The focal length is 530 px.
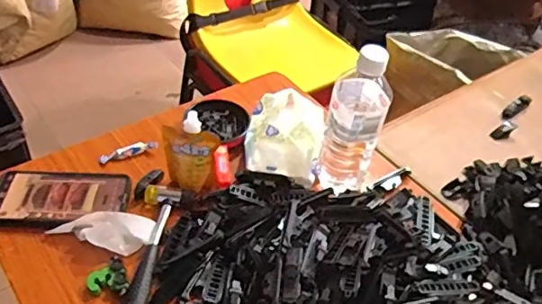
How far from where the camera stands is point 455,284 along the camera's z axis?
59.3 cm

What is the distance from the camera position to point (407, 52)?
1.235 m

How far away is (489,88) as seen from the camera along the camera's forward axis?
939 millimetres

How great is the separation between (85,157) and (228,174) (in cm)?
20.7

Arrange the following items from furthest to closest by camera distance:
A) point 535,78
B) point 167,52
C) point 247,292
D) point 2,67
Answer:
point 167,52, point 2,67, point 535,78, point 247,292

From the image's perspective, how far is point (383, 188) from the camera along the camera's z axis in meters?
0.721

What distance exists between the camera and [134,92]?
1927mm

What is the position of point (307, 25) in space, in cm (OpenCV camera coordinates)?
(10.3, -35.7, 149.9)

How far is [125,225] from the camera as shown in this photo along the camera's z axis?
2.002 feet

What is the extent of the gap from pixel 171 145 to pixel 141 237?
0.119 metres

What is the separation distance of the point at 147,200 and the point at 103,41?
1612 mm

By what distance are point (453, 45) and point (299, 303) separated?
968 mm

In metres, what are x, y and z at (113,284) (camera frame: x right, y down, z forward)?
(-0.170, 0.144, 0.575)

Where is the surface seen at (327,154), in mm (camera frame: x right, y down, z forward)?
(74, 3, 694)

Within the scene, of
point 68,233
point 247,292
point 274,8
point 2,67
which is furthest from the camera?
point 2,67

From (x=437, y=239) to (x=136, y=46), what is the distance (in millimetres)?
1721

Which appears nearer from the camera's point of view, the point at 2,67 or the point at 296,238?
the point at 296,238

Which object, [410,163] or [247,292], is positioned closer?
[247,292]

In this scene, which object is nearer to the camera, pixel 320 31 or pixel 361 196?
pixel 361 196

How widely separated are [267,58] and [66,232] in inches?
37.79

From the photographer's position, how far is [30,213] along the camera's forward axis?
0.641 meters

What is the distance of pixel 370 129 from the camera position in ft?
2.083

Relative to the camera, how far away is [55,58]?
203.0 centimetres
